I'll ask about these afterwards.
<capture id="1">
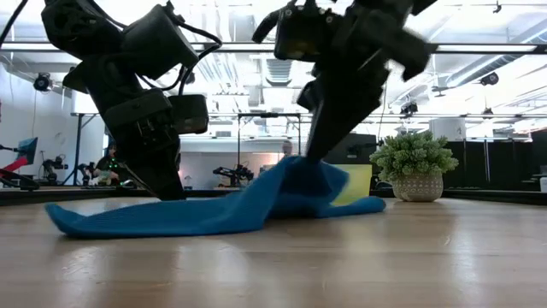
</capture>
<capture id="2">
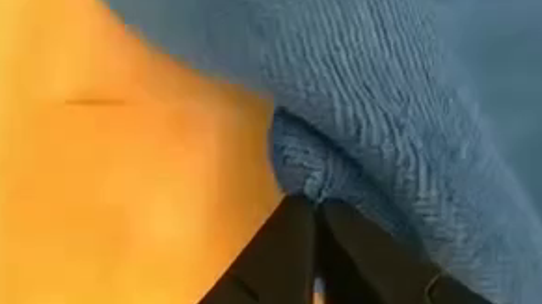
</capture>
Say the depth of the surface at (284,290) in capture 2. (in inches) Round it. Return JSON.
{"estimate_in": 3}
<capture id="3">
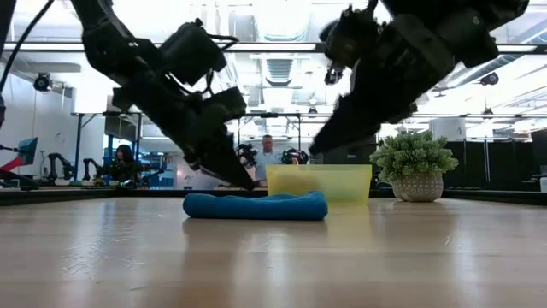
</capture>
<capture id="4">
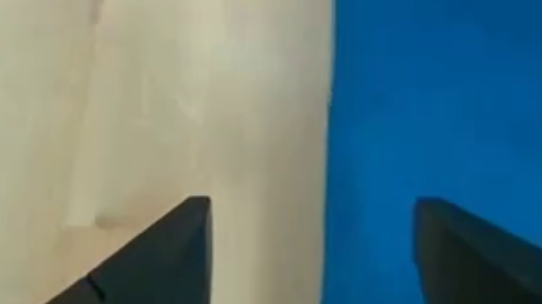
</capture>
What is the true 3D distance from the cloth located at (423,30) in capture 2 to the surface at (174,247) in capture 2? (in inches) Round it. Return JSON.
{"estimate_in": 3}
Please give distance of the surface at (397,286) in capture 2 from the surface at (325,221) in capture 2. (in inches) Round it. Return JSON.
{"estimate_in": 1}
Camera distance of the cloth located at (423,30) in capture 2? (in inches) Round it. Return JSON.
{"estimate_in": 6}
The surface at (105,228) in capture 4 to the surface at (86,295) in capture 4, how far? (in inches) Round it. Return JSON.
{"estimate_in": 5}
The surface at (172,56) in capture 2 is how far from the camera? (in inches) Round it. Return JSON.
{"estimate_in": 7}
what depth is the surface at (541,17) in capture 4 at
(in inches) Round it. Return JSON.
{"estimate_in": 8}
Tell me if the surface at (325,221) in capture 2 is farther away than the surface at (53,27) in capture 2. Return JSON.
{"estimate": false}
